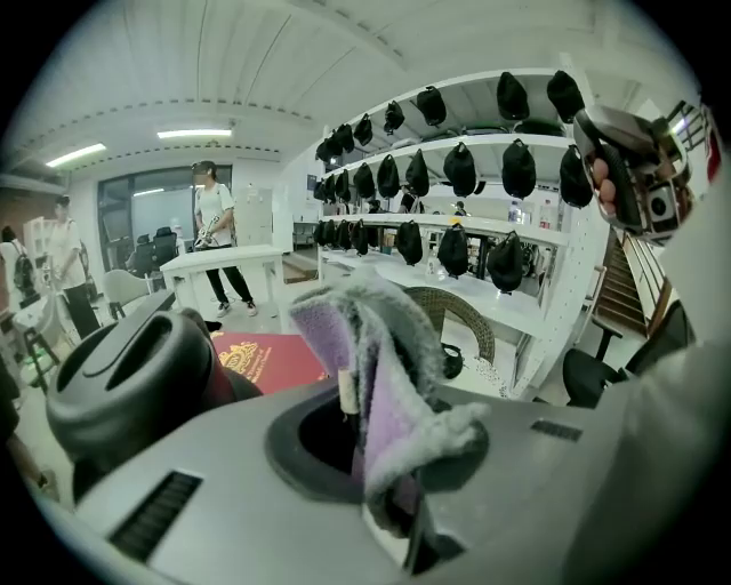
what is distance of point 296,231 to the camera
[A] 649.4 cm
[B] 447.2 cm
B
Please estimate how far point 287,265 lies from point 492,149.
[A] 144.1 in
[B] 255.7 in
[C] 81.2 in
A
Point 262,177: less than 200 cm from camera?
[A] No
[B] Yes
A
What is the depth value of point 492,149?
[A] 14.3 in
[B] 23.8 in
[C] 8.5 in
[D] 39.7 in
B
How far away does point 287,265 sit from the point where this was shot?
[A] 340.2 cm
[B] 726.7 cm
A
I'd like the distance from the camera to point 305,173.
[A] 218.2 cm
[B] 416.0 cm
B
